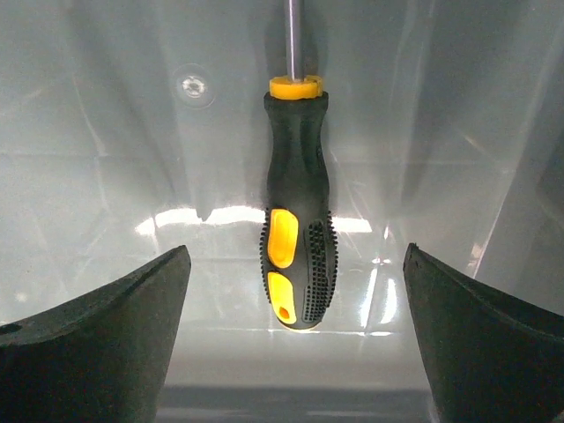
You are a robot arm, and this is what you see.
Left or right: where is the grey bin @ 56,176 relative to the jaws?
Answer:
Left, that's it.
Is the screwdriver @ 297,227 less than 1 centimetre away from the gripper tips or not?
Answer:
no
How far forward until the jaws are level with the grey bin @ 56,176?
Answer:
That'd be 2.4 centimetres.
